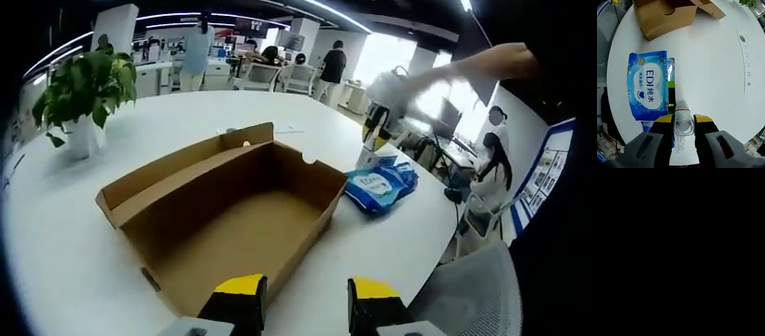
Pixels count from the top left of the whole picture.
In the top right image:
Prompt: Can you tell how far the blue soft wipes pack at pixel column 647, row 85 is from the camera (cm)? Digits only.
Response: 16.0

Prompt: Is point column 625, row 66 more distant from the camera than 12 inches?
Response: No.

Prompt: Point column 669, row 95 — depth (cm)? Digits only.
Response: 19.9

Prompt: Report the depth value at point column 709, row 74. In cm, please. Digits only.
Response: 20.5

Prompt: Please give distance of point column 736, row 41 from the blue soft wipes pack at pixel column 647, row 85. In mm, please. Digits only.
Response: 352

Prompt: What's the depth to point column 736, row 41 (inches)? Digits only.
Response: 7.9

